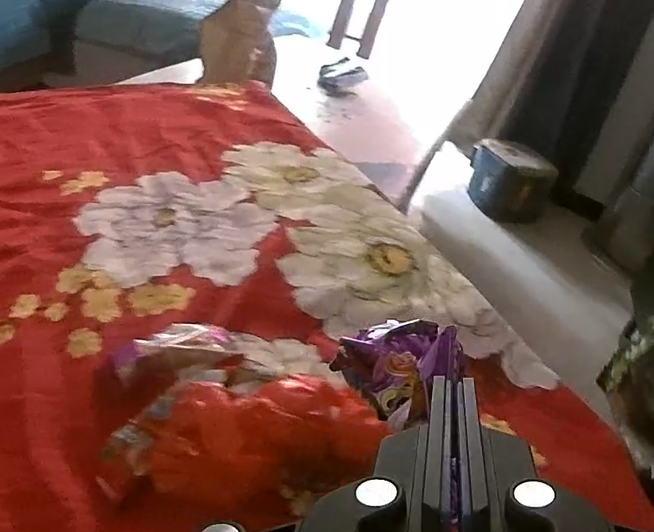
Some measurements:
Between the point at (286, 155) and the point at (296, 346), the nearer to the camera turns out to be the point at (296, 346).
The point at (638, 215) sits 166 centimeters from the camera.
The range from the camera to the point at (573, 110) is 181 centimeters.
In this image, the depth of the point at (343, 463) is roughly 22 centimeters.
